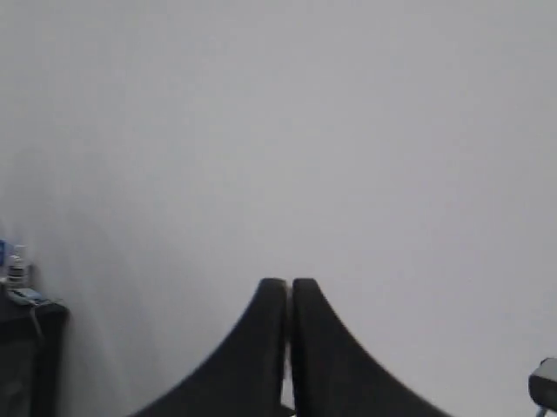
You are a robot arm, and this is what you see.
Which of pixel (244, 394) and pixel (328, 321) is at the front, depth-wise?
pixel (244, 394)
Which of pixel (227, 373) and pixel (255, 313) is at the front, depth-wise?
pixel (227, 373)
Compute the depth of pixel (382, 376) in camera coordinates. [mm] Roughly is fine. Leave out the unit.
73
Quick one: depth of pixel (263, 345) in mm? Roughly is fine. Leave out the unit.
82
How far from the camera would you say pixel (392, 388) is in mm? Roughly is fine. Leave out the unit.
68
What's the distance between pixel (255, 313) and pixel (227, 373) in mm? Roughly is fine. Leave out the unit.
23
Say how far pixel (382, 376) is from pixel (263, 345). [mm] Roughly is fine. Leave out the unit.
22
